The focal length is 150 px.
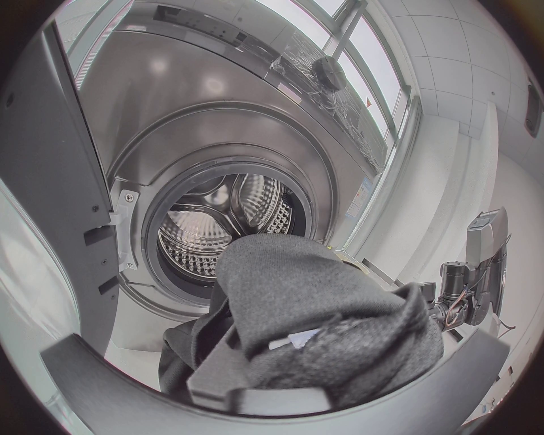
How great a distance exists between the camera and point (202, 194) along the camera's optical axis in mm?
443

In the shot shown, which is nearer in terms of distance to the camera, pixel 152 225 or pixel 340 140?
pixel 152 225

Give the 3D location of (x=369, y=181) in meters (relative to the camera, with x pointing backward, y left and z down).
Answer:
(-0.335, -0.257, -0.094)

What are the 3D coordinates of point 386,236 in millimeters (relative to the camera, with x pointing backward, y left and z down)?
(-1859, -1722, 287)

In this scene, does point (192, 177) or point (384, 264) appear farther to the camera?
point (384, 264)

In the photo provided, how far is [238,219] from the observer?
55.6 cm

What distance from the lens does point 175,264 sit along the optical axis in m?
0.273

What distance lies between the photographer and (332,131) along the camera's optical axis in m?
0.211

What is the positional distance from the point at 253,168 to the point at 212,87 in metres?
0.112

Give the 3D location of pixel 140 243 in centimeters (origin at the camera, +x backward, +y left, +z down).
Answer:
(-15.8, 17.9, 3.6)

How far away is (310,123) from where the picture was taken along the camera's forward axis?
0.623 feet

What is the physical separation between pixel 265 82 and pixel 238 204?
41.6cm

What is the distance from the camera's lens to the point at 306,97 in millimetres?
164

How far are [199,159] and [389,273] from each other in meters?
2.645

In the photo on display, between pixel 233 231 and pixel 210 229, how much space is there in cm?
8.7

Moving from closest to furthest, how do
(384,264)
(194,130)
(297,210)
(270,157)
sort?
(194,130), (270,157), (297,210), (384,264)

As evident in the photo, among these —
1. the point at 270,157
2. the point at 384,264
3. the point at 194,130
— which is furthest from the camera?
the point at 384,264

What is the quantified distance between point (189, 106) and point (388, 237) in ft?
8.347

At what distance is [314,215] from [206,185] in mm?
334

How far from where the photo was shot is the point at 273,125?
177mm

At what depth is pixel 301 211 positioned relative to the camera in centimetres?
29.5

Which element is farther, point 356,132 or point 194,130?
point 356,132

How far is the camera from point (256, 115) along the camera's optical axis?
0.525ft
